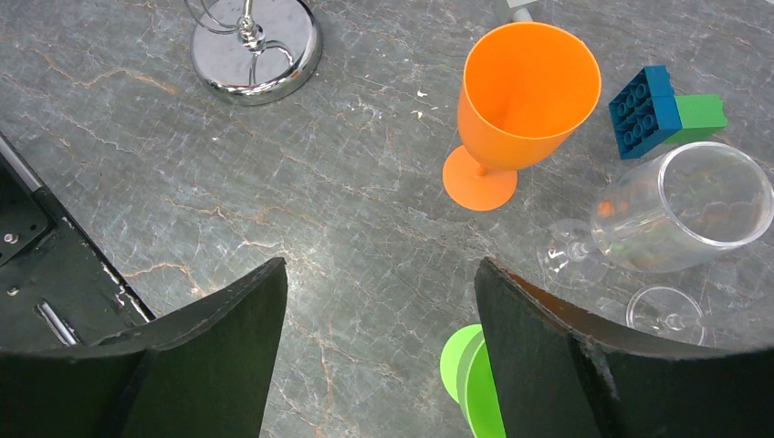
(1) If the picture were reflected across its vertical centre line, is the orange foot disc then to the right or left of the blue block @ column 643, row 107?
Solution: Right.
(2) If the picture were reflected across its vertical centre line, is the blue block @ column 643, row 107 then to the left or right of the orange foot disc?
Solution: Left.
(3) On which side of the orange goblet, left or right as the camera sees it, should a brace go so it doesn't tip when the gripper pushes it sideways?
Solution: Right.
